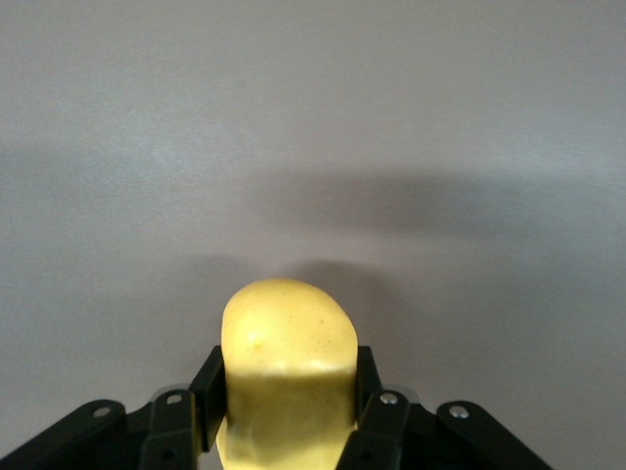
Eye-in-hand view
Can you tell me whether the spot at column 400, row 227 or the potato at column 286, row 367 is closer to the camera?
The potato at column 286, row 367

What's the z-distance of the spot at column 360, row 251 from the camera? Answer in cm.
19.3 cm

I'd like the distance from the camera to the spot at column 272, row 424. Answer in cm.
12.6 cm

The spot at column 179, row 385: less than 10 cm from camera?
Nope

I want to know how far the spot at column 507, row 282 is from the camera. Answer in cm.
19.4 cm

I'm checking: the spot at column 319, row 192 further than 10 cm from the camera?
Yep

